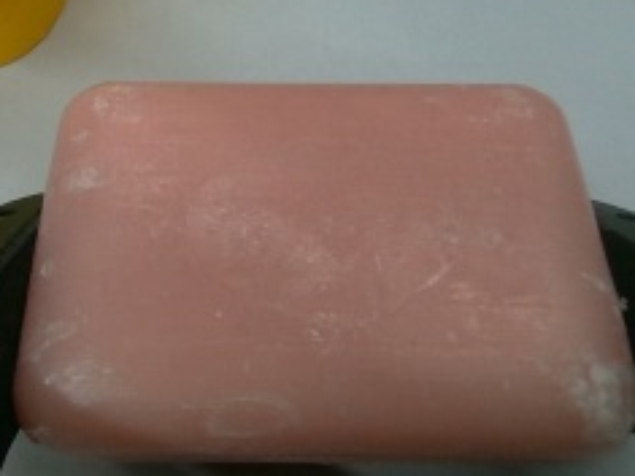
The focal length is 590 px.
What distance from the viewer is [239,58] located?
125 millimetres

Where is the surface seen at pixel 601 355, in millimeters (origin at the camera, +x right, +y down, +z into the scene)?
(30, 12, 67)

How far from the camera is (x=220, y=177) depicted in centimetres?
7.2

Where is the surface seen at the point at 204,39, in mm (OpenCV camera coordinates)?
(-25, -44, 127)

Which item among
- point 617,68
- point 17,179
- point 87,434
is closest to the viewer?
point 87,434

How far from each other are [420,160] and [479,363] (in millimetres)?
26

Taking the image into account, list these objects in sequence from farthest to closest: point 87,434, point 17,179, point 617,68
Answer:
point 617,68, point 17,179, point 87,434

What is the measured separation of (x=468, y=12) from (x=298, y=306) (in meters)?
0.10

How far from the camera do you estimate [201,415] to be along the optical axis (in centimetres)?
6.1

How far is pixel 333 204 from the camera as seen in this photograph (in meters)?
0.07

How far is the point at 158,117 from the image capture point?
0.07m

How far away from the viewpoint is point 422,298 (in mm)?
67

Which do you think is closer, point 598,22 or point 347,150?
point 347,150

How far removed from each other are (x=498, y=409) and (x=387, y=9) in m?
0.10

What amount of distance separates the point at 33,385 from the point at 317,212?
3.7cm

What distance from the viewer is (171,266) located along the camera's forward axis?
6.6cm

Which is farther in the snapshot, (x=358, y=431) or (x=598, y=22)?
(x=598, y=22)

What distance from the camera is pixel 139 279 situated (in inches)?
2.57

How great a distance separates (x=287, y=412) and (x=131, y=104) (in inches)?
1.74

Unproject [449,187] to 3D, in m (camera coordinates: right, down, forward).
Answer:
(0.016, -0.006, 0.074)

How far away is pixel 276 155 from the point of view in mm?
74

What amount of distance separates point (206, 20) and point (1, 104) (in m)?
0.05
